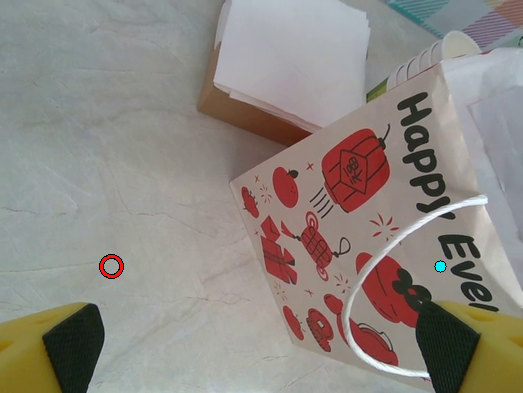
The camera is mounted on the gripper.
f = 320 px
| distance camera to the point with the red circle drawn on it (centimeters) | 30.9 |
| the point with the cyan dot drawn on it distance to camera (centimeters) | 17.6 |
